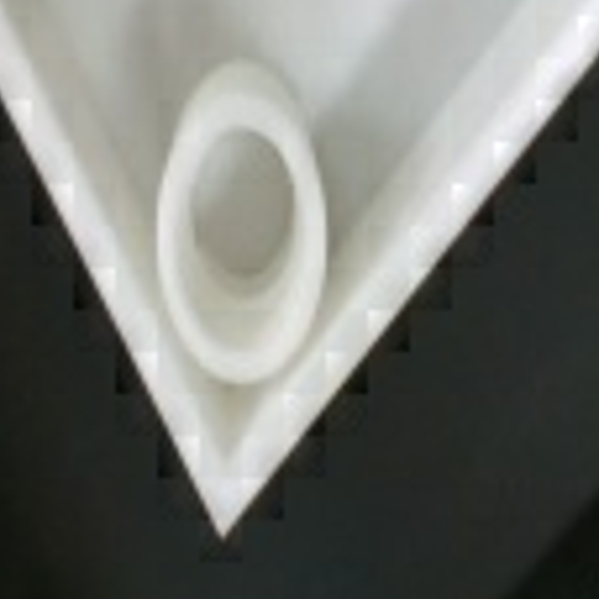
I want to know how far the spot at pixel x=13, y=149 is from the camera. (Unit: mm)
Approx. 181 mm
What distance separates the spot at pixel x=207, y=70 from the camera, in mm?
Approx. 178 mm
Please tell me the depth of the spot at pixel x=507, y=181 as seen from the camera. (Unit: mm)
Approx. 187 mm
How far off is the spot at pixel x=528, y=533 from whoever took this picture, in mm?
Approx. 202 mm
